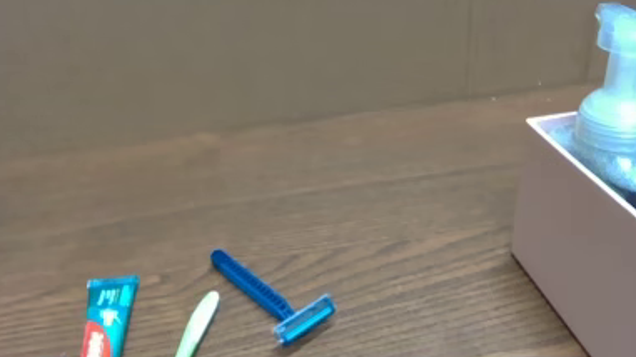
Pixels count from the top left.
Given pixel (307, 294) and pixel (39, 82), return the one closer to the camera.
pixel (307, 294)

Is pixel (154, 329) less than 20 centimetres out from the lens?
no

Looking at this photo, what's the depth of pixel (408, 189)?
around 46.5 centimetres

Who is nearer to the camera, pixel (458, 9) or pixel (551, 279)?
pixel (551, 279)

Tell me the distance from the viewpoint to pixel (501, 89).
around 62.5 centimetres

